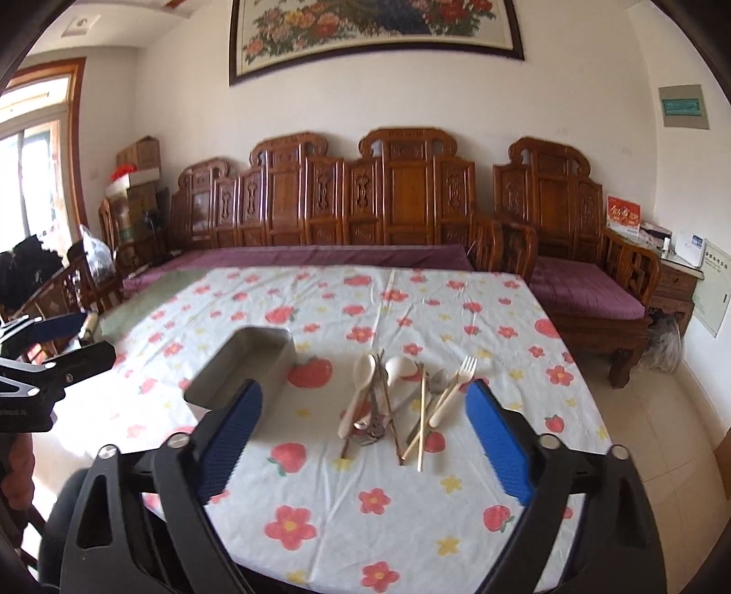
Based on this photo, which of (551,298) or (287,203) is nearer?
(551,298)

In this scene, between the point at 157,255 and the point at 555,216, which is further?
the point at 157,255

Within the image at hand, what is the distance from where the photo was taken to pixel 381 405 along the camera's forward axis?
1.289 feet

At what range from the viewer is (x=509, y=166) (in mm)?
1191

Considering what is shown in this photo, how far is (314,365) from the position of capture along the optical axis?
0.48 meters

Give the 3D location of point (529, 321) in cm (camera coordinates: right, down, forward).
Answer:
(37.4, 3.0, 55.7)

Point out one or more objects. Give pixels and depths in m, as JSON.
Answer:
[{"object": "wooden armchair", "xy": [571, 256], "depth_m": 1.203}, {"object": "table", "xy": [365, 502], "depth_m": 0.261}]

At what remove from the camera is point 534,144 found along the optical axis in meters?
1.09

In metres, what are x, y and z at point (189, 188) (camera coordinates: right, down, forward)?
(-1.267, -0.874, 1.631)

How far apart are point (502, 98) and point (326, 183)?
1.11 metres

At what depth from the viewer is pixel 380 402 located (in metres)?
0.40

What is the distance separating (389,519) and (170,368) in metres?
0.49

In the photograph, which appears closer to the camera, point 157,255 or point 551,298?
point 551,298

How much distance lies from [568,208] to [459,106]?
795 millimetres

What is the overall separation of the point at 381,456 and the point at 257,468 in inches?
6.28

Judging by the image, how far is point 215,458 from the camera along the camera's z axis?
2.73 inches

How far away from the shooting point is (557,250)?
1.22 metres

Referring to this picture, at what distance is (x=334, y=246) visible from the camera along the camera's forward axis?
149.4 cm
